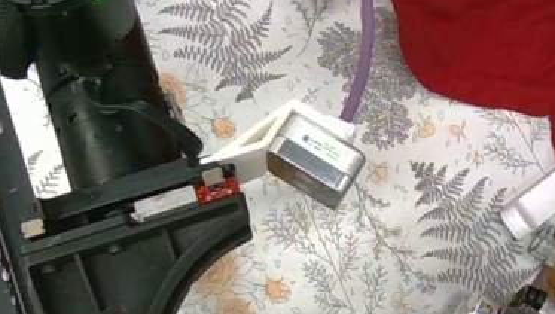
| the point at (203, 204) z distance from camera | 29 centimeters. |
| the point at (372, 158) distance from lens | 55 centimeters. |
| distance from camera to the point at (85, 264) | 29 centimeters. |
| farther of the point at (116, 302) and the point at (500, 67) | The point at (500, 67). |
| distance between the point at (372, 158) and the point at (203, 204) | 28 centimeters. |
